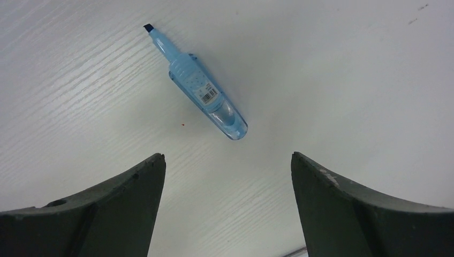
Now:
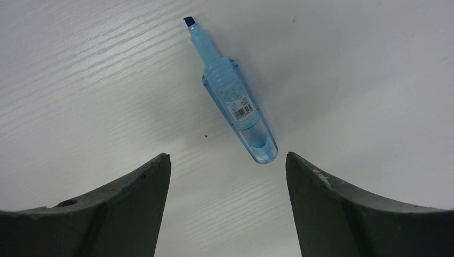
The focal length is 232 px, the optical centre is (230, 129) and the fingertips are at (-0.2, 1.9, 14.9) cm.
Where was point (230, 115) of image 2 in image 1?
[199, 101]
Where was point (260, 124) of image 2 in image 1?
[226, 104]
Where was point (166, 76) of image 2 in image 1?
[139, 78]
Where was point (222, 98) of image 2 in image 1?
[189, 87]
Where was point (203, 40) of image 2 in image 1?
[163, 41]
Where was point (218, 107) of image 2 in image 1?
[187, 96]
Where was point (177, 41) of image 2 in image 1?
[142, 46]
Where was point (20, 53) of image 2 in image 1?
[7, 79]
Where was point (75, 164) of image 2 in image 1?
[72, 170]
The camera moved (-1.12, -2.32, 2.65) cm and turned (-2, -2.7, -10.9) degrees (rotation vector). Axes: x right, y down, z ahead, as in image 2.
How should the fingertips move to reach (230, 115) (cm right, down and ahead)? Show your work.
In image 1: (199, 101)
Lens distortion: small
Corrected for the turn = (199, 101) rotated by (2, 2.7, 10.9) degrees = (216, 89)
Disparity in y = 89 − 115 = -26 px
Pixels from centre = 89 − 129 = -40 px
Depth = (focal length × move down − pixels from centre × move ahead) / disparity = (232 × (-2.32) − (-40) × 2.65) / (-26) = (-538.24 − (-106)) / (-26) = -432.24 / (-26) = 16.6 cm
Right of the camera = (x − centre x) × depth / focal length = (230 − 230) × 16.6 / 232 = 0.0 cm
Down from the camera = (y − centre y) × depth / focal length = (115 − 129) × 16.6 / 232 = -1.0 cm
Offset = (right, down, depth) − fingertips = (0.0, -1.0, 16.6) − (-0.2, 1.9, 14.9) = (0.2, -2.9, 1.7) cm
Between the fingers? no
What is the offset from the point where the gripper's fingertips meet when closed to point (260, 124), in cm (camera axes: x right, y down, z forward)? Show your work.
In image 1: (226, 104)
Lens distortion: small
Corrected for the turn = (226, 104) rotated by (2, 2.7, 10.9) degrees = (242, 97)
Disparity in y = 97 − 124 = -27 px
Pixels from centre = 97 − 129 = -32 px
Depth = (focal length × move down − pixels from centre × move ahead) / disparity = (232 × (-2.32) − (-32) × 2.65) / (-27) = (-538.24 − (-84.8)) / (-27) = -453.44 / (-27) = 16.8 cm
Right of the camera = (x − centre x) × depth / focal length = (260 − 230) × 16.8 / 232 = 2.2 cm
Down from the camera = (y − centre y) × depth / focal length = (124 − 129) × 16.8 / 232 = -0.4 cm
Offset = (right, down, depth) − fingertips = (2.2, -0.4, 16.8) − (-0.2, 1.9, 14.9) = (2.4, -2.3, 1.9) cm
Between the fingers? no
